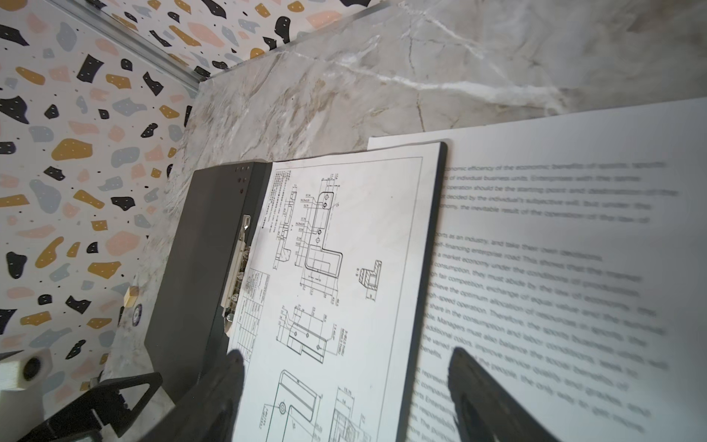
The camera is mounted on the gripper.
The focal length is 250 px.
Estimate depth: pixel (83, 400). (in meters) roughly 0.29 meters
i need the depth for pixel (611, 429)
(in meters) roughly 0.11 meters
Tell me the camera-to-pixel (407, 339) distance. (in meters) roughly 0.17 meters
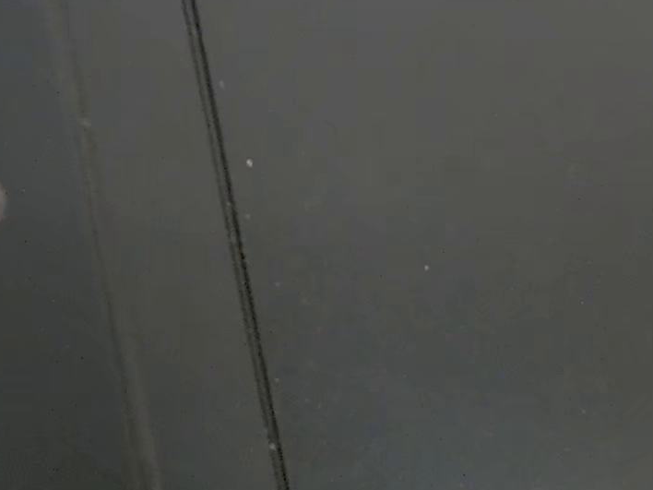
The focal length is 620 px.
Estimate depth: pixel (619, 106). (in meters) roughly 0.13 meters
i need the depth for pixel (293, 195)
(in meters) roughly 0.11 meters
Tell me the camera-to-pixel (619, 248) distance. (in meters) roughly 0.12 meters
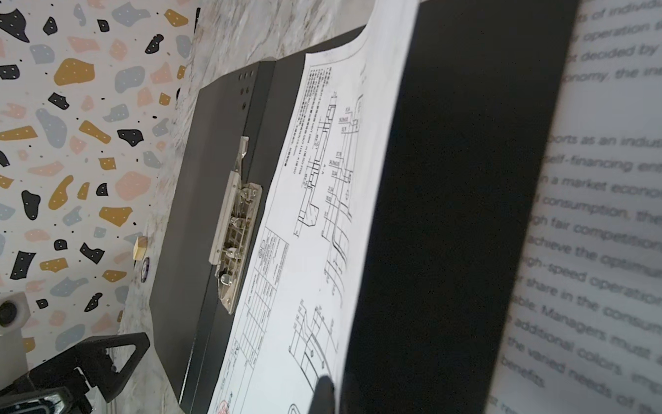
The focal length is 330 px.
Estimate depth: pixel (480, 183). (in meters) roughly 0.12 meters
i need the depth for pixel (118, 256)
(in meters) roughly 0.70 meters
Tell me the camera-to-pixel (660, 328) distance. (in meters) roughly 0.08 meters
